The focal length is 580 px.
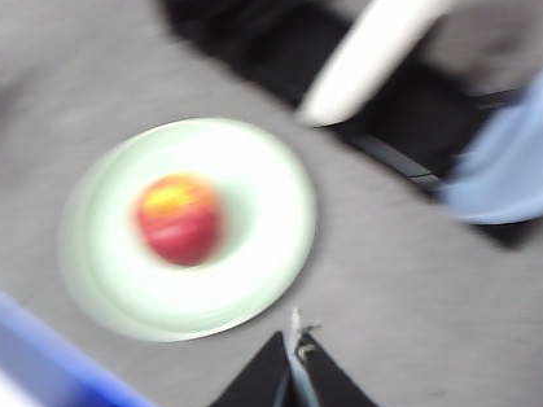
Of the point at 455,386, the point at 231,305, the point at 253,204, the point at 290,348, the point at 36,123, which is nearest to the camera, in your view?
the point at 290,348

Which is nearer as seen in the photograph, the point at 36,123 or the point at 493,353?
the point at 493,353

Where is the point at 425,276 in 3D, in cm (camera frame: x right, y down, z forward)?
(12.8, 6.1, 47.9)

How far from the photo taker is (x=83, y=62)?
1.972 feet

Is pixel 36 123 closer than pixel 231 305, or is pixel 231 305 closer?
pixel 231 305

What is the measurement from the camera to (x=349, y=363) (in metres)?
0.454

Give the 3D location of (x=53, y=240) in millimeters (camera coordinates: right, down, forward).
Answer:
(-189, 33, 517)

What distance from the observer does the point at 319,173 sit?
0.530 m

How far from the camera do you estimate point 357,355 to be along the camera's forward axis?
0.456 m

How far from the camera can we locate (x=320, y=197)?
1.704ft

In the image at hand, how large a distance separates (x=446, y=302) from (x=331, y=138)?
0.600ft

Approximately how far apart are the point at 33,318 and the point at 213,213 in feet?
0.584

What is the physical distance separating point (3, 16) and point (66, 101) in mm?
137

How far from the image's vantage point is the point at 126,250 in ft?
1.646

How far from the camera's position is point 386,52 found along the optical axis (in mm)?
390

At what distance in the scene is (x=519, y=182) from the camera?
1.495 feet

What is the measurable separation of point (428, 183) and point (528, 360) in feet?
0.532
